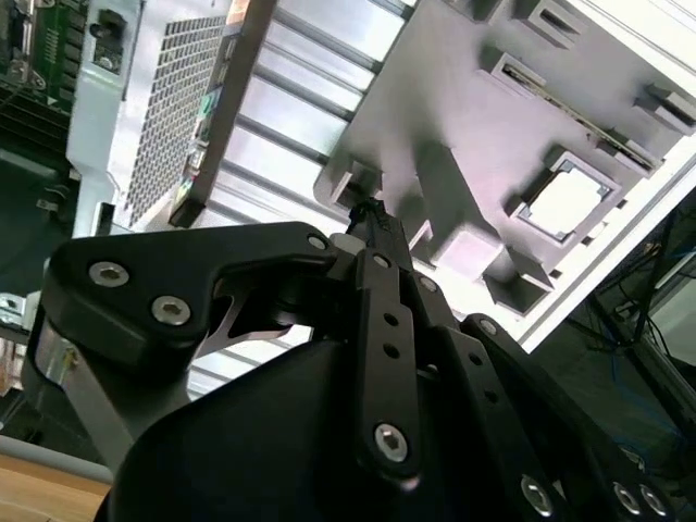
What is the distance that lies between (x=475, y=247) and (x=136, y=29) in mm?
168

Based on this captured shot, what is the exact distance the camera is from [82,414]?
0.075 metres

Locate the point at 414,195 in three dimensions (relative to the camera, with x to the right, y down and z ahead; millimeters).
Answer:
(55, -50, 349)

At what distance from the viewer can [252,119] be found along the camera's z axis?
1.078 ft

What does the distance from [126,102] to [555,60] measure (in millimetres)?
272

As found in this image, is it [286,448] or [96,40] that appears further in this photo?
[96,40]

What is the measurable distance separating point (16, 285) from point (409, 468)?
9.32 inches

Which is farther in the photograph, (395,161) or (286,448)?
(395,161)

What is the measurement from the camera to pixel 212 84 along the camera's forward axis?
0.272 metres

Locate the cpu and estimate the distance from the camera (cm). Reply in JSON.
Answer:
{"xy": [564, 202], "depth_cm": 33.1}

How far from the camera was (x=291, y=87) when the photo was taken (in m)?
0.315

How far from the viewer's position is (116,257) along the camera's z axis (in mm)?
80

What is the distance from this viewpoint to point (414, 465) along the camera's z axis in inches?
2.49

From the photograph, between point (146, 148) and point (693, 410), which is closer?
point (146, 148)

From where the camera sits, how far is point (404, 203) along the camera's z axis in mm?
354

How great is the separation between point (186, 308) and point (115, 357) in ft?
0.044

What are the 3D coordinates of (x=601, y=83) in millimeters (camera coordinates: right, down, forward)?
(179, -122, 299)

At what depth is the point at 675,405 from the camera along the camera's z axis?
909mm
